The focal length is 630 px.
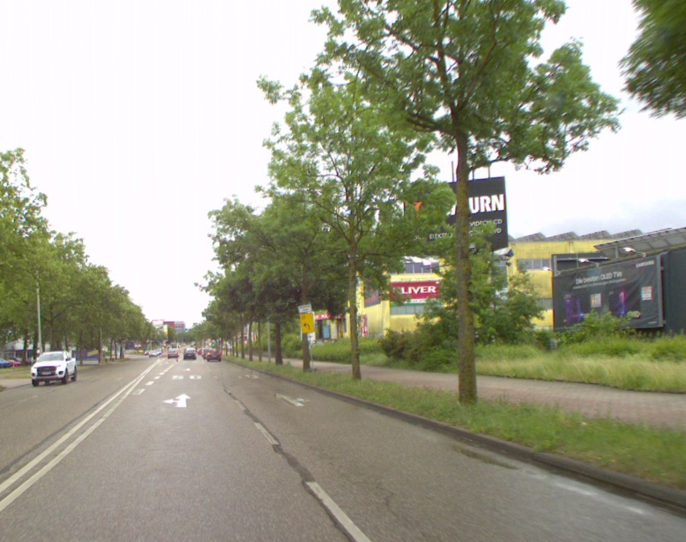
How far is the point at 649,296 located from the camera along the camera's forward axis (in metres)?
33.2

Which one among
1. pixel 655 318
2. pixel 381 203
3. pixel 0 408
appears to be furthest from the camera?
pixel 655 318

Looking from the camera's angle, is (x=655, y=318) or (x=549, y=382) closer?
(x=549, y=382)

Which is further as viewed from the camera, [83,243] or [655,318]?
[83,243]

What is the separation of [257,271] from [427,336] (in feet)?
33.4

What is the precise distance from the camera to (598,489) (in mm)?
7316

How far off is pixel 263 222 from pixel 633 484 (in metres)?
22.7

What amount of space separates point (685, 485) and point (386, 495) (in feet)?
9.30

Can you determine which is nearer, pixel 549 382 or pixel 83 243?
pixel 549 382

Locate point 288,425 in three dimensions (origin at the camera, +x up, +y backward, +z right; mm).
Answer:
(-3052, -12477, -1159)

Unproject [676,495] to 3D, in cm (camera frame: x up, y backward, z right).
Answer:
(-217, -680, 306)

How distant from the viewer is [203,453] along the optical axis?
8.78m

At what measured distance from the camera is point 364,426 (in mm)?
12525

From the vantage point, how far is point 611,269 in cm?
3575

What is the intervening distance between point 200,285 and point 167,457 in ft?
196

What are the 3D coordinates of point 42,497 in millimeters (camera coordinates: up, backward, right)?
(-2314, -5805, -3103)

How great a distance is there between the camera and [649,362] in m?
18.8

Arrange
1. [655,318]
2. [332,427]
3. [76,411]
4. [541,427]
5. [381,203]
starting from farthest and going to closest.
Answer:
[655,318] → [381,203] → [76,411] → [332,427] → [541,427]

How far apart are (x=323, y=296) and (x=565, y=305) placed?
43.5ft

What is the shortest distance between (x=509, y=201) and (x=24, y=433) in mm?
28291

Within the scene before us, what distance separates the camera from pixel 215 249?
2924 centimetres

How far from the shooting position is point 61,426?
1178 cm

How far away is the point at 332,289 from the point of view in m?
38.1
